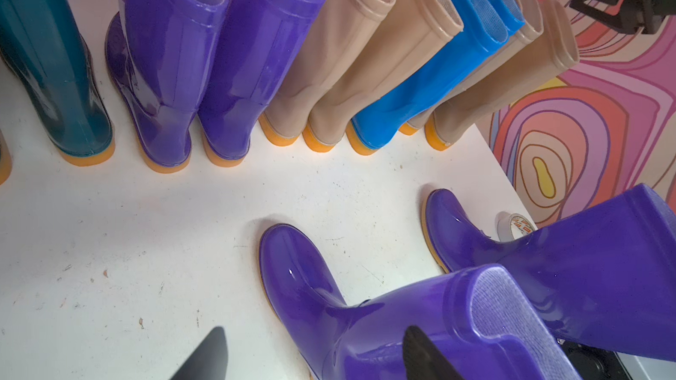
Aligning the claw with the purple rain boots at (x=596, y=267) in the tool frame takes 319 mm right and 140 mm down.
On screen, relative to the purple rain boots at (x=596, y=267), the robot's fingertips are lower.
